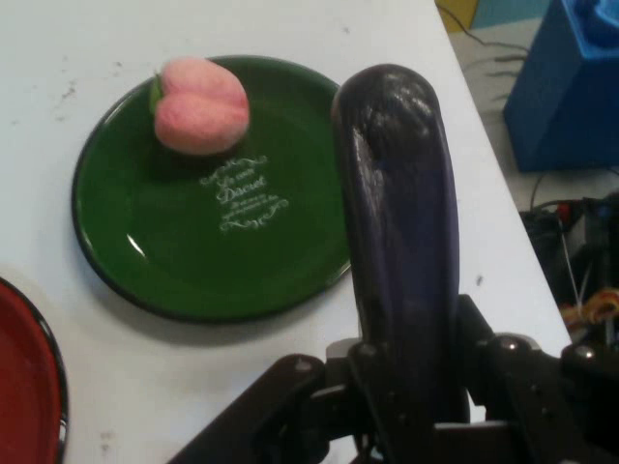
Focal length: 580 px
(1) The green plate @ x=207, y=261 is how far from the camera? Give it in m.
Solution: I'd estimate 0.408 m.
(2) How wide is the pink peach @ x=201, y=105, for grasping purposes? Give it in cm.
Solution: Roughly 7.0 cm.
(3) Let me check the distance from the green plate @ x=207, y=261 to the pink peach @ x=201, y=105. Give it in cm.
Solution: Somewhere around 11.1 cm.
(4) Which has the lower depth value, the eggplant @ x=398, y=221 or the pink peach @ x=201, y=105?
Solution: That would be the eggplant.
